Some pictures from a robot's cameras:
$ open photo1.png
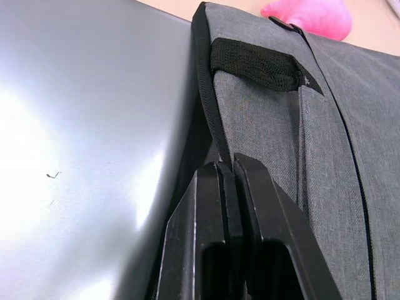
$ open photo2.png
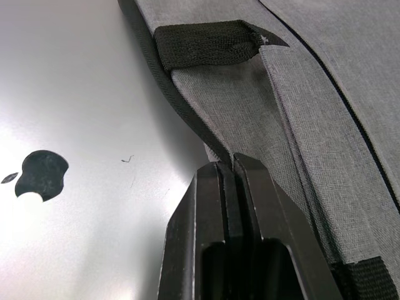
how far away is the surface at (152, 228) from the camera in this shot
about 4.0 inches
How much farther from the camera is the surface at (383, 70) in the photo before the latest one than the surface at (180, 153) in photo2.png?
2.9 inches
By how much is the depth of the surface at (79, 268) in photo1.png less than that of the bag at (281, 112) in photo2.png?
1.0 inches
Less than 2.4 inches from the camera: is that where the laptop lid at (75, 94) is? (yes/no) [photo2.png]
no
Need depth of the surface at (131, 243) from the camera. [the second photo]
about 3.9 inches
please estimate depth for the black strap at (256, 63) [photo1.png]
about 5.1 inches
